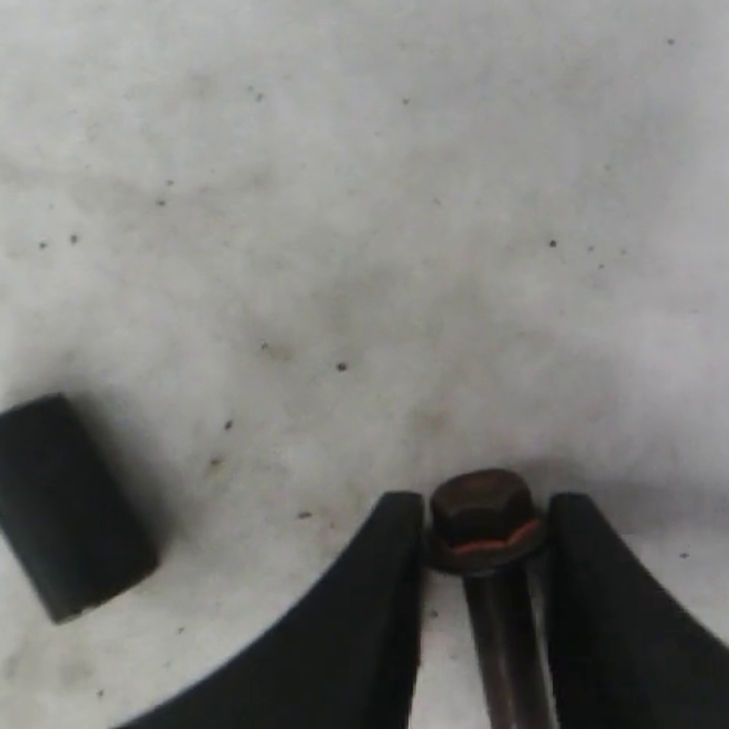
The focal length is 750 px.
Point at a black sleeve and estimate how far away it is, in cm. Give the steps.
Location: (66, 506)
Endpoints: (6, 411), (113, 596)
Span in the image = √((113 − 6)² + (596 − 411)²) = 214 px
Real span ≈ 3.4 cm
Depth = focal length × real span / span in the image = 750 × 3.4 / 214 = 11.9 cm
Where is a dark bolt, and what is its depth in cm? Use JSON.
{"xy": [486, 524], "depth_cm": 10.9}
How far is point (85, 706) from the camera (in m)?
0.138
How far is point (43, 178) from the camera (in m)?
0.129
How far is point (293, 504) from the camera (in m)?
0.132
